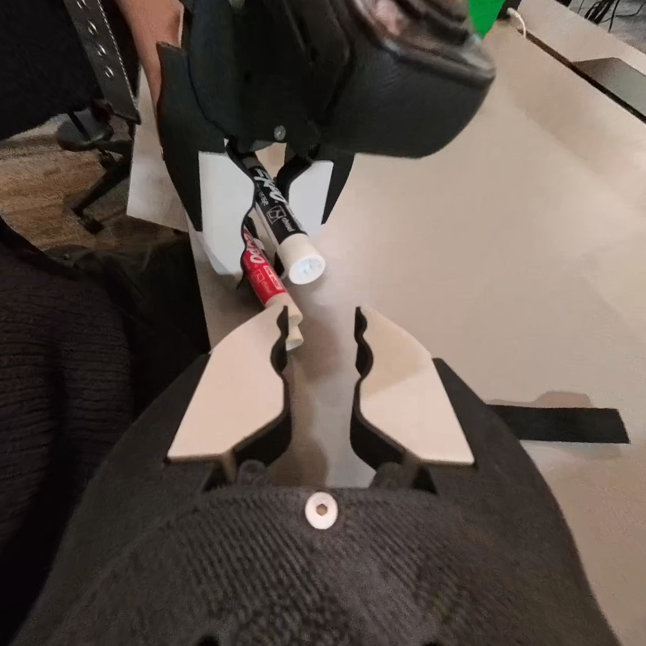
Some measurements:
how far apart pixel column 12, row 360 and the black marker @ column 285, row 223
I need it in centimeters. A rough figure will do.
16
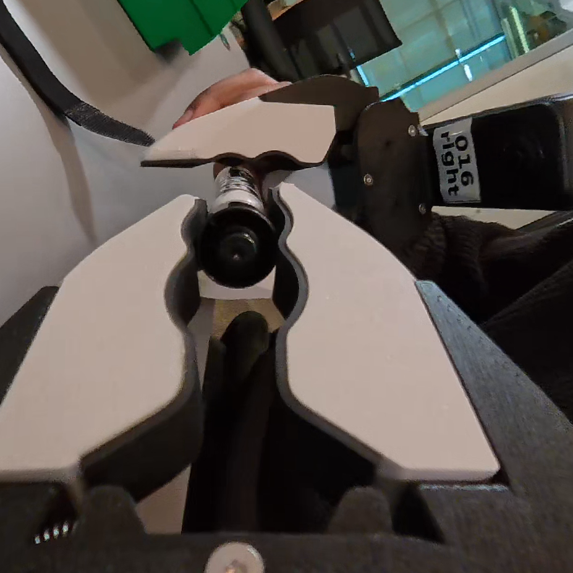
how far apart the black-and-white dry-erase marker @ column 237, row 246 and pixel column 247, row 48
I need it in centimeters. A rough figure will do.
250
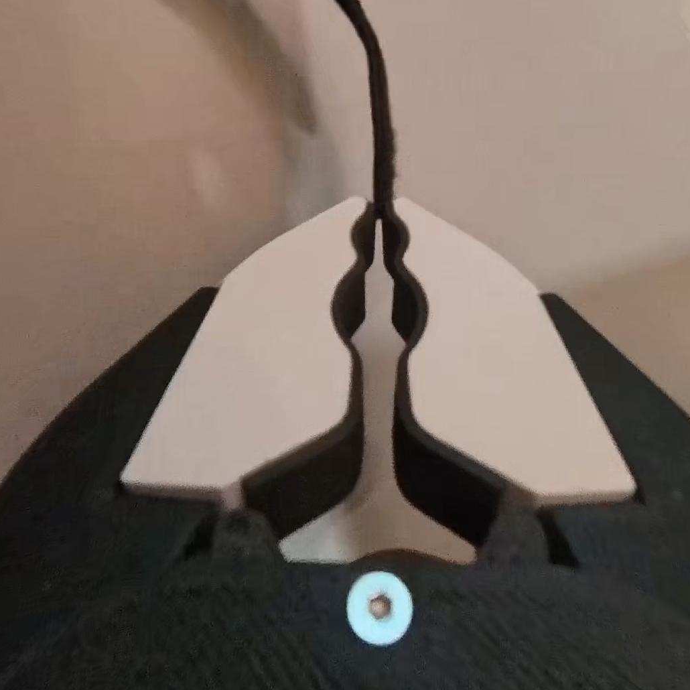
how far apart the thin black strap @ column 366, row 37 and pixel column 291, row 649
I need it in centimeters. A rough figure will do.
15
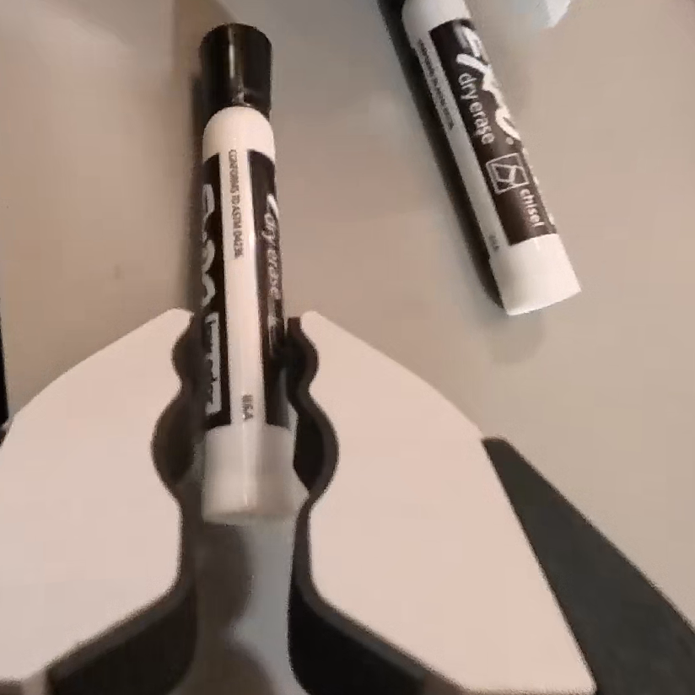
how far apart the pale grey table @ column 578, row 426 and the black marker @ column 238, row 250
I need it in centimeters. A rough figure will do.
11
